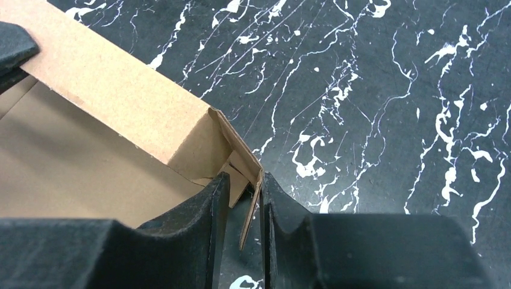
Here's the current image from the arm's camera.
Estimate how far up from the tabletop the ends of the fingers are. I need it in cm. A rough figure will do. 8 cm
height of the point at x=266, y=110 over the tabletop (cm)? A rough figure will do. 0 cm
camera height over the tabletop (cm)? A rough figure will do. 23 cm
